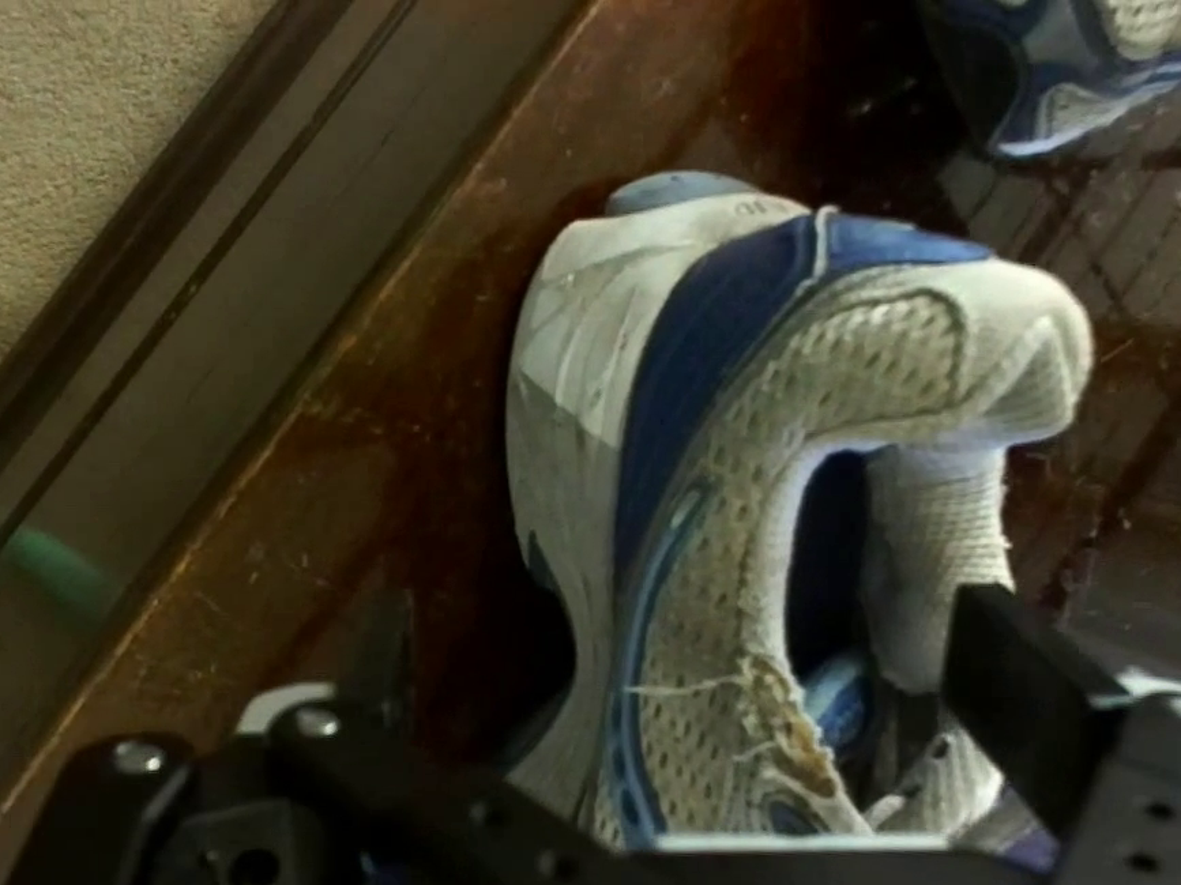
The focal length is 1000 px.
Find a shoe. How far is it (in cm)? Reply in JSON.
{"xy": [790, 365], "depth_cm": 16.7}
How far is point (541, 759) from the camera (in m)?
0.234
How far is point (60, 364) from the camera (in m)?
0.728
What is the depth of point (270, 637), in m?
0.223
